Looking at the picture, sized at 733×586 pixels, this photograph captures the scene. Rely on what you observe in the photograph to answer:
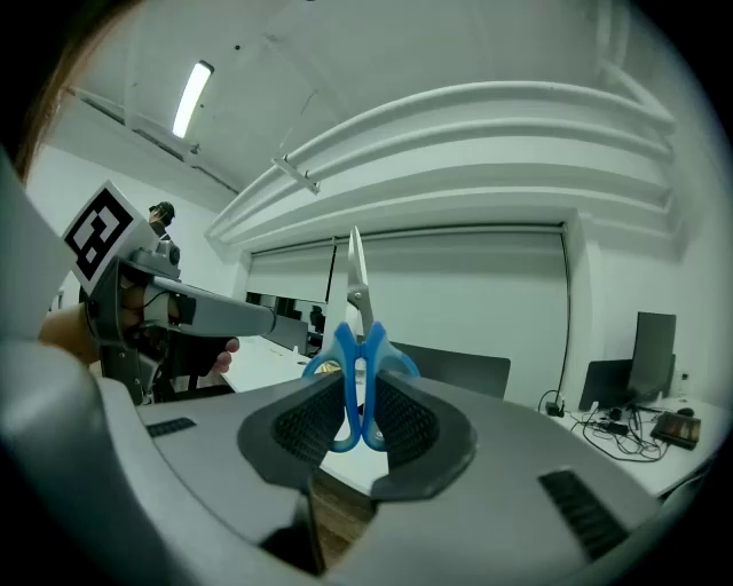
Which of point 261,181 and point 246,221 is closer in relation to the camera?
point 261,181

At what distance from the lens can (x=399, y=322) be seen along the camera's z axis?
1180 mm

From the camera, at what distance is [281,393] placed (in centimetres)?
7.4

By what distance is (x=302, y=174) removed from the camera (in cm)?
111.4

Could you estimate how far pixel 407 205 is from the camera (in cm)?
107.6

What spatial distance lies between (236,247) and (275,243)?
125.2 cm

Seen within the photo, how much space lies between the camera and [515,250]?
86.8 centimetres

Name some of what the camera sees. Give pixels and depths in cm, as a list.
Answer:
- scissors (356,345): 10.4 cm

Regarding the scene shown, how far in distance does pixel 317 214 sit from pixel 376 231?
0.645 meters

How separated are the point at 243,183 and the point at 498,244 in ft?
14.639

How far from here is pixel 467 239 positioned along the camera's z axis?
103.8 cm

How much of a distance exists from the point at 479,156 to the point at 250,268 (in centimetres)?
315.6

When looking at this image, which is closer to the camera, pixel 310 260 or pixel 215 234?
pixel 310 260

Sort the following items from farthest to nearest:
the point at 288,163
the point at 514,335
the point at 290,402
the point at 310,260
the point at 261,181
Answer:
the point at 310,260 > the point at 261,181 > the point at 288,163 > the point at 514,335 > the point at 290,402

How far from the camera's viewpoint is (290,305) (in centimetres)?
211.7

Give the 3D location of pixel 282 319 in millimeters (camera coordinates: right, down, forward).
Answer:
(-707, 259, 1372)

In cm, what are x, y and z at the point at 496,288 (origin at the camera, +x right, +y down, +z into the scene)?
(79.4, -0.3, 90.0)

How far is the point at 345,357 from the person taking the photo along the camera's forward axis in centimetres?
9.9
